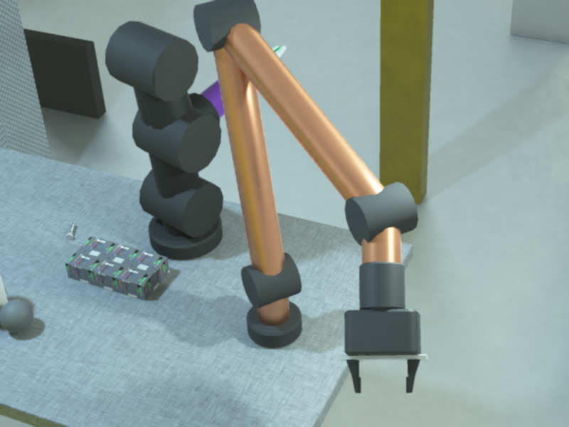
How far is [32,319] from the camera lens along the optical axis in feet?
5.952

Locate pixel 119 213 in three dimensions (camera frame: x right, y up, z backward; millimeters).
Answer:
(-324, 1, -2084)

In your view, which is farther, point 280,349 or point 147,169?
point 147,169

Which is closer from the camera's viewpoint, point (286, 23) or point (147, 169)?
point (147, 169)

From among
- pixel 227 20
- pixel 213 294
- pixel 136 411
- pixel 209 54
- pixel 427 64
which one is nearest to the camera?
pixel 227 20

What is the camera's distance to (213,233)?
1963 millimetres

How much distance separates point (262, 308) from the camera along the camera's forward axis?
1.741m

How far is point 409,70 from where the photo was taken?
3.030 metres

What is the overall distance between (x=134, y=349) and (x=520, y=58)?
2.617 meters

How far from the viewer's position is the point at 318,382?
66.89 inches

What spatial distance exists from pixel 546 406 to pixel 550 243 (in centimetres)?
64.4

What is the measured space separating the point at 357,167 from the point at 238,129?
0.221 m

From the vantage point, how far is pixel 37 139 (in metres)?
3.265

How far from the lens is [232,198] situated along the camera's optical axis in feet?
11.071

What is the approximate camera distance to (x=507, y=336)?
282.3cm

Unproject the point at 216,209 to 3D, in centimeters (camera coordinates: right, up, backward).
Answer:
(-12.5, 0.7, -195.4)

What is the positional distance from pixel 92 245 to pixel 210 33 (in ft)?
1.963
